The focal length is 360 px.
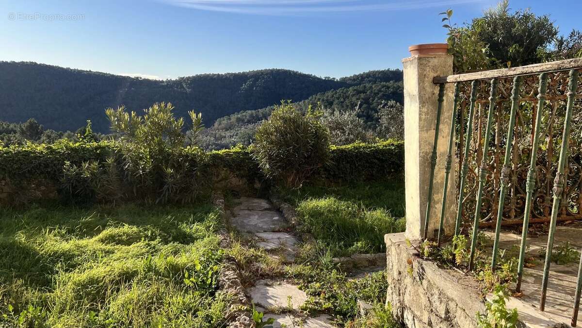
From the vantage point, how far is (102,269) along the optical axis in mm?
3168

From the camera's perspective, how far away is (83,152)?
21.8ft

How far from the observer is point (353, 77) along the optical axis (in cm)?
2975

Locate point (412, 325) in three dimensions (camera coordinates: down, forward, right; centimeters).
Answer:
(105, 232, 79)

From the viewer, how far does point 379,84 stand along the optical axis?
21.6 metres

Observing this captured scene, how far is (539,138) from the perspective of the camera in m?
1.56

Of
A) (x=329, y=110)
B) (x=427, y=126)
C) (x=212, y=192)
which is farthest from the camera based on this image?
(x=329, y=110)

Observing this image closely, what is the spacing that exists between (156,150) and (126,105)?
26.3 metres

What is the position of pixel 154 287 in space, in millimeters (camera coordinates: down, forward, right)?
(1001, 2885, -1101)

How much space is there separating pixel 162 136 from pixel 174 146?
270mm

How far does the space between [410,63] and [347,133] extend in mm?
12273

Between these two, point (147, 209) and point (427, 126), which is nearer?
point (427, 126)

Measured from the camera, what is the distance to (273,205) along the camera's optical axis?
7.04 m

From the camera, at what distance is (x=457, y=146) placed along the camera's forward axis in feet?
9.55

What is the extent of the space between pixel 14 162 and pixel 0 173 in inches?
10.6

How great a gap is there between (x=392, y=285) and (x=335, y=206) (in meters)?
3.12

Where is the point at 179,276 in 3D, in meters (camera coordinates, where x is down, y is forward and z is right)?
(1.01, 3.20, -1.00)

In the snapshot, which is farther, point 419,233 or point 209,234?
point 209,234

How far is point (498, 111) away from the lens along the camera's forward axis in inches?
101

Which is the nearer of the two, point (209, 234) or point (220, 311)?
point (220, 311)

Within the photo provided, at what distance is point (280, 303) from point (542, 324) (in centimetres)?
205

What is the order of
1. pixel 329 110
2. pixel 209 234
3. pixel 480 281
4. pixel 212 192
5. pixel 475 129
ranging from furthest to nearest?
1. pixel 329 110
2. pixel 212 192
3. pixel 209 234
4. pixel 475 129
5. pixel 480 281

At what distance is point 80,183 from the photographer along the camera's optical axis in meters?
6.16
